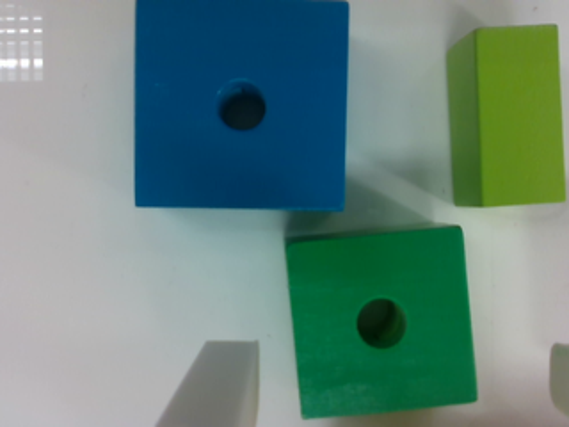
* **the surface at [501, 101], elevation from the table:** 2.8 centimeters
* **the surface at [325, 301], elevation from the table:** 2.8 centimeters
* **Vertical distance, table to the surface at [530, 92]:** 2.8 centimeters
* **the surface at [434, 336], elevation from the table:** 2.9 centimeters
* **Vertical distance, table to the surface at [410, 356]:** 2.8 centimeters
